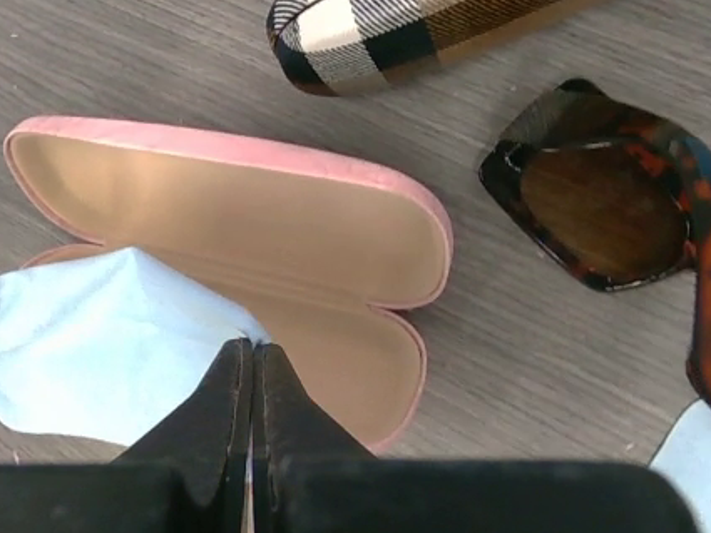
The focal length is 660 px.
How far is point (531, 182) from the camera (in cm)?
20.4
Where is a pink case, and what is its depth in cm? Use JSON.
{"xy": [322, 241], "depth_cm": 21.7}
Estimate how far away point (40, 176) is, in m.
0.246
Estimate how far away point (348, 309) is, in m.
0.228
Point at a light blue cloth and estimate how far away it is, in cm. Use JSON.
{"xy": [94, 345], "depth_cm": 18.9}
